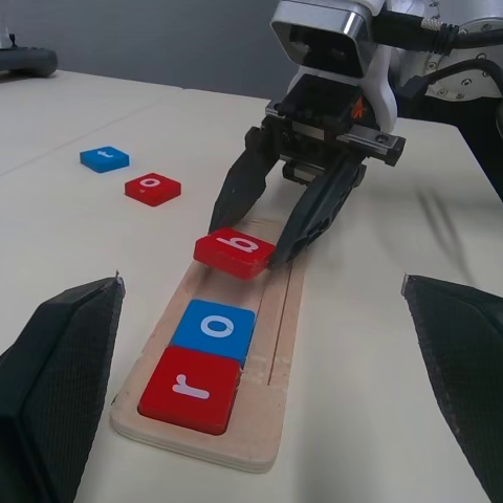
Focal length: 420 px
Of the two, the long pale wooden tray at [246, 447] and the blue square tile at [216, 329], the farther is the blue square tile.
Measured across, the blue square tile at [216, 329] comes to 0.03 m.
